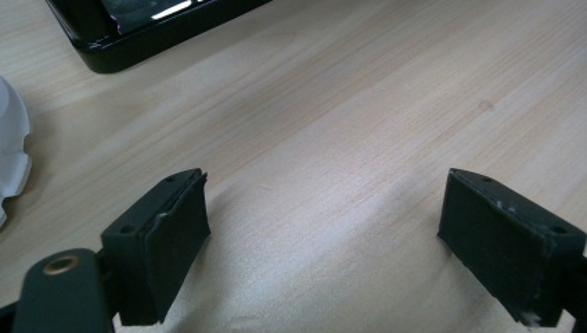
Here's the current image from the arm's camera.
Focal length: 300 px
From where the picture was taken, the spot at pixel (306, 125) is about 4.9 inches away.
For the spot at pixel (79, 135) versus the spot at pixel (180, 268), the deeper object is the spot at pixel (79, 135).
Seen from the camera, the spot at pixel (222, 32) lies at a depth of 5.9 inches.
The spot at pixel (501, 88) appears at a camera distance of 5.3 inches.
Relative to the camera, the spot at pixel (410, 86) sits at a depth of 5.3 inches.
